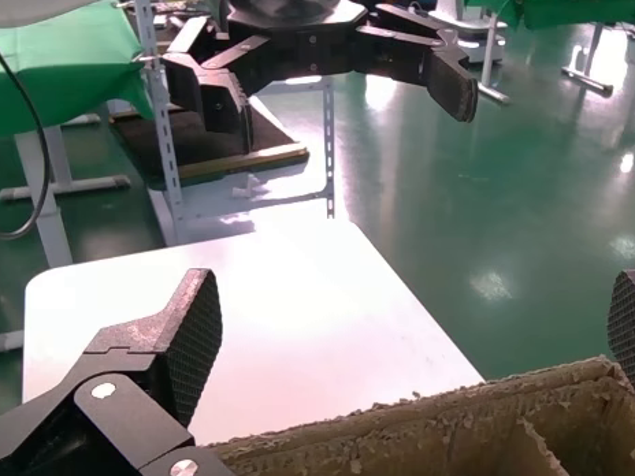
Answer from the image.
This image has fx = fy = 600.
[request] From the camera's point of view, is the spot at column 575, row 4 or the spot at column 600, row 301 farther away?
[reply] the spot at column 575, row 4
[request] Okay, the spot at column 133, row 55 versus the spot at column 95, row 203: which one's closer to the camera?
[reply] the spot at column 133, row 55
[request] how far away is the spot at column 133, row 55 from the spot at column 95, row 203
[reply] 1.3 metres
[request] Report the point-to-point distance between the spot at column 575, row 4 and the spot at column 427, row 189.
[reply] 2.0 metres
